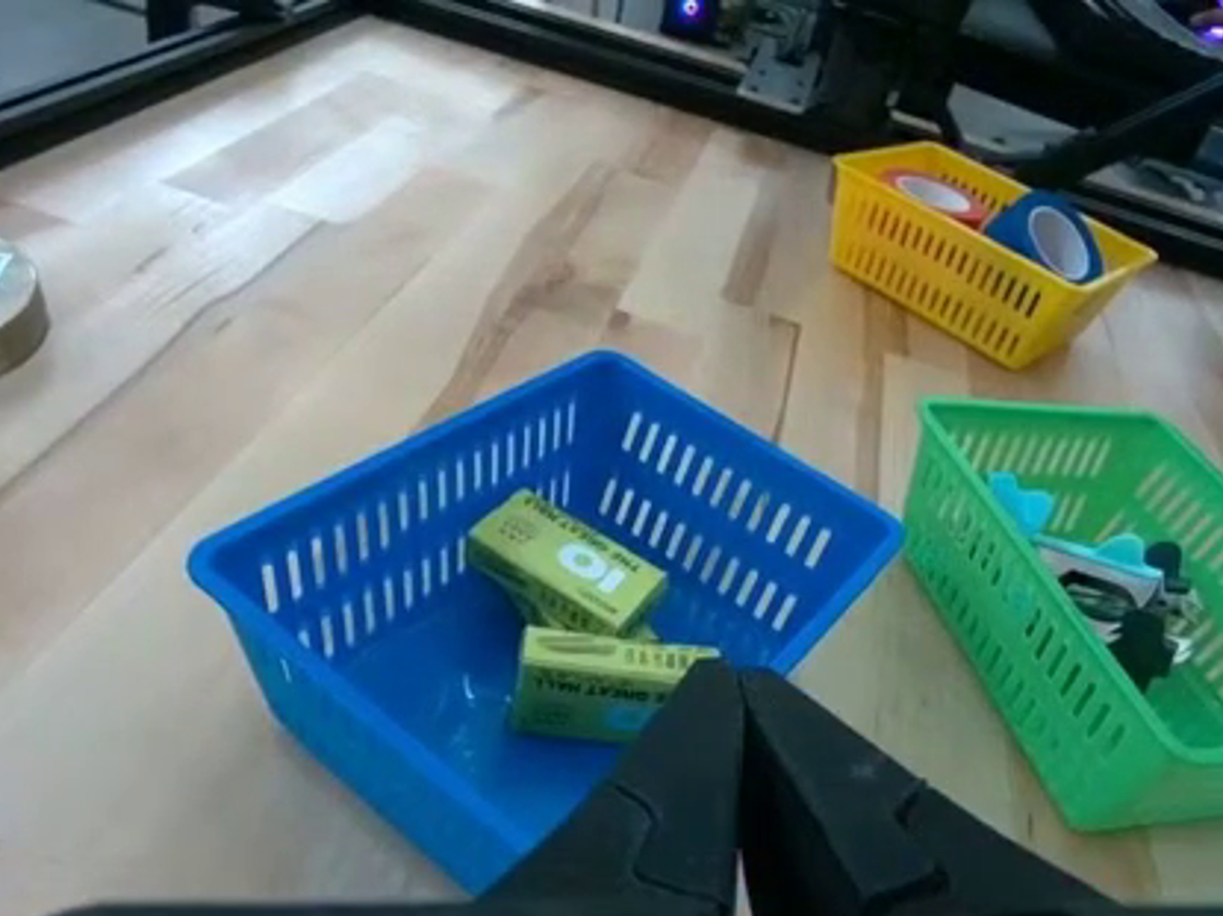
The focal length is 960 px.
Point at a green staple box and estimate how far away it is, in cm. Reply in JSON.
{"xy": [576, 584], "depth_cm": 27.9}
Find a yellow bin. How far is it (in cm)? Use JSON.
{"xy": [1015, 310], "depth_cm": 48.8}
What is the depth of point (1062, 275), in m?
0.519
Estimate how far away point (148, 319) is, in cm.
36.2
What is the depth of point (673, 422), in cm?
30.9
